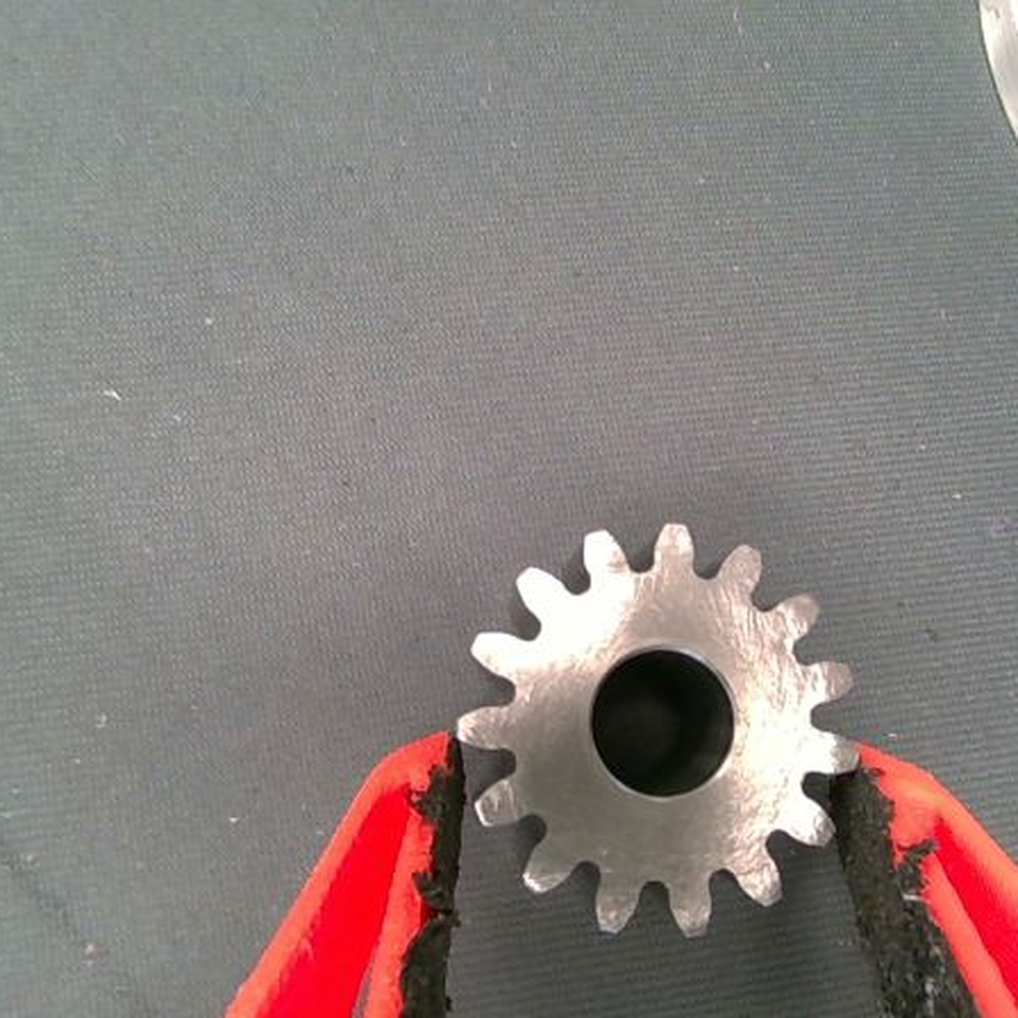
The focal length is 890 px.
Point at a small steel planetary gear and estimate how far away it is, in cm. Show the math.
Pixel: (655, 726)
Endpoints: (480, 819), (795, 661)
Size in the image = sqrt((795 - 480)^2 + (819 - 661)^2) = 352 px
Actual size ≈ 3.8 cm
Depth = focal length * actual size / size in the image = 890 * 3.8 / 352 = 9.6 cm
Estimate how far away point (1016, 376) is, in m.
0.13
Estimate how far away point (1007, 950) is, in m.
0.07
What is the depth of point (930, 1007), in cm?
7.1
